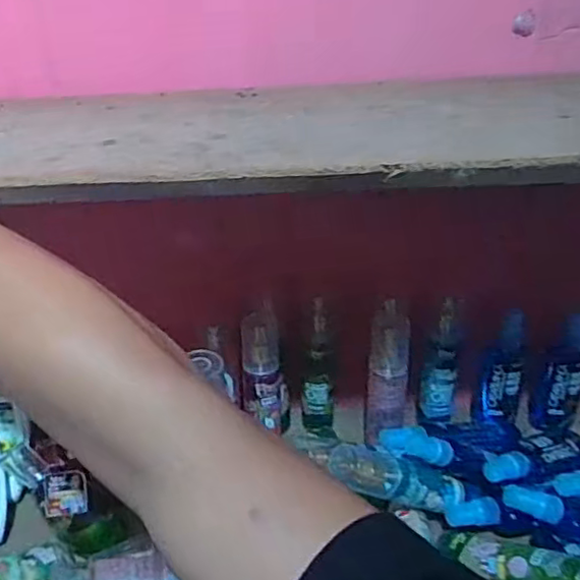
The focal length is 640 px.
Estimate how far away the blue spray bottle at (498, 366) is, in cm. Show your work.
Edge pixels: (514, 309), (491, 424)
Physical span ~ 12.0 cm
Apparent span = sqrt((514 - 491)**2 + (424 - 309)**2) = 117 px
Distance = focal length * physical span / apparent span = 640 * 12.0 / 117 = 65.6 cm
